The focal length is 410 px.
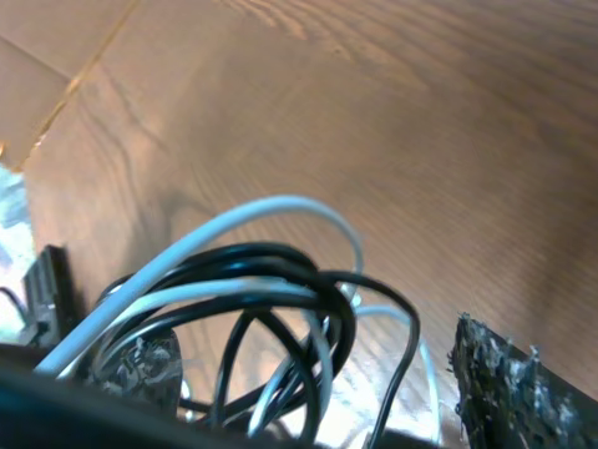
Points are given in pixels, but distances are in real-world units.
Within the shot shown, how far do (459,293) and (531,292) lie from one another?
0.116 ft

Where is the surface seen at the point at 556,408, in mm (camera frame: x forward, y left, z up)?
(59, -38, -27)

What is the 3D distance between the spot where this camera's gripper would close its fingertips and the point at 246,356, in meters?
0.209

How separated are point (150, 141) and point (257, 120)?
185mm

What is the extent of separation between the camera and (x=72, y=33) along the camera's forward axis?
0.708 meters

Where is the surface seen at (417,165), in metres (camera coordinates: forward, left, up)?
(0.263, -0.078, 0.039)

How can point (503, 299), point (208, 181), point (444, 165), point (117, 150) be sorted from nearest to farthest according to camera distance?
point (503, 299)
point (444, 165)
point (208, 181)
point (117, 150)

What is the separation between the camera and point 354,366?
240mm

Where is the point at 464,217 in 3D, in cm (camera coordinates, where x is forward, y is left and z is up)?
(23.2, -9.6, 0.4)

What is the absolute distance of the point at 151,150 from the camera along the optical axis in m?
0.491

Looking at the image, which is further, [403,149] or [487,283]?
[403,149]

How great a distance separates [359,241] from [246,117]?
7.83 inches

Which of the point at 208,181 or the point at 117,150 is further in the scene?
the point at 117,150

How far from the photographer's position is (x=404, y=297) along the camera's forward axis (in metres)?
0.236

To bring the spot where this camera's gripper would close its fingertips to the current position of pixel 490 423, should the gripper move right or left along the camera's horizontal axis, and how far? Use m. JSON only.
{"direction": "right", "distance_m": 0.036}

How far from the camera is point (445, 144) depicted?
256 mm

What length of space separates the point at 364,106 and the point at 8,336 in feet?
1.449

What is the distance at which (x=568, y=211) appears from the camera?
0.659ft

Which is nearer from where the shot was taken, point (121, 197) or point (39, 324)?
point (39, 324)

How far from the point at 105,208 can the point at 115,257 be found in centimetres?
8.9

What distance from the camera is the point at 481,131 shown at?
245 mm

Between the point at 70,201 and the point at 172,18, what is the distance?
0.309 m

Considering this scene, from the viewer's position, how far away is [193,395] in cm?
30.8

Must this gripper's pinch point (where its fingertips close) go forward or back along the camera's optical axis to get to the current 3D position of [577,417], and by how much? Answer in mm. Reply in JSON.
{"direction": "back", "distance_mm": 38}

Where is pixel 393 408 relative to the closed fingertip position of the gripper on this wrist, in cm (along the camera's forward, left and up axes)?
(12.3, -4.9, -6.5)

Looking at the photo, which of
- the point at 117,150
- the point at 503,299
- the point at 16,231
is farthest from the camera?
the point at 16,231

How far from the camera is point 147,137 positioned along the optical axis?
0.509 m
